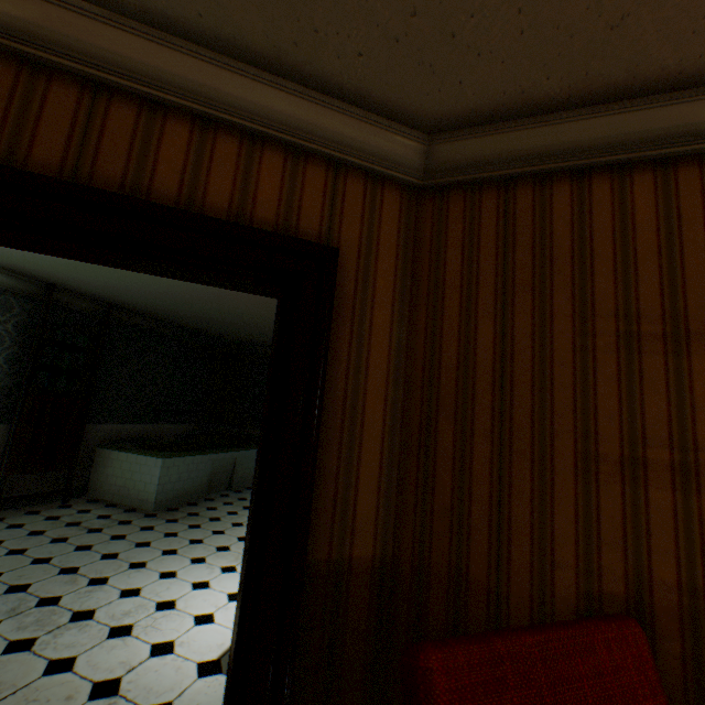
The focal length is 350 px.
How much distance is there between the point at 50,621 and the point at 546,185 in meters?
4.38

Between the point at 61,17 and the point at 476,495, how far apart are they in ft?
8.28

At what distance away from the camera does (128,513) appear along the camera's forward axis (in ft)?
17.0

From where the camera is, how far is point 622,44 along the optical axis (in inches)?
52.4

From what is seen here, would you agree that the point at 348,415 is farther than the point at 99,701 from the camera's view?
No

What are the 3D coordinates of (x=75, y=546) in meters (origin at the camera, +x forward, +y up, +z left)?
(3.94, -2.17, 3.09)

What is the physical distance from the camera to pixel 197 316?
20.8 ft

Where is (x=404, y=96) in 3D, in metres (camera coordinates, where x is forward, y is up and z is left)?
(1.63, 1.18, -0.24)

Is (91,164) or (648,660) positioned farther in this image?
(91,164)

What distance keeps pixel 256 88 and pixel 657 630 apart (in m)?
2.67

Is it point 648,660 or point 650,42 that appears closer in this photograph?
point 648,660

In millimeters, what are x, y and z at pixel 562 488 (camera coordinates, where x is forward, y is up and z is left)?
(1438, -555, -856)

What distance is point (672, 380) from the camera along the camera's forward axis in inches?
54.7

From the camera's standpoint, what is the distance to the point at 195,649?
2502mm

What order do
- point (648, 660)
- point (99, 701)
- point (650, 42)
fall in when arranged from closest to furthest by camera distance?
point (648, 660) < point (650, 42) < point (99, 701)

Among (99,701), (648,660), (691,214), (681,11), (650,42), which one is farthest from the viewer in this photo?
(99,701)

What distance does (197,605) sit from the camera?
3041mm

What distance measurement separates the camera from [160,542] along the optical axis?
14.0 feet

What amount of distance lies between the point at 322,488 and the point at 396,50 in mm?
1843

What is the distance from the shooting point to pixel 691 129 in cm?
149

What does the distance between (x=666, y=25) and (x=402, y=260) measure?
48.8 inches

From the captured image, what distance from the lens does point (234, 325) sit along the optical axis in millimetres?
6777

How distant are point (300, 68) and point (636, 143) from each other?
59.7 inches
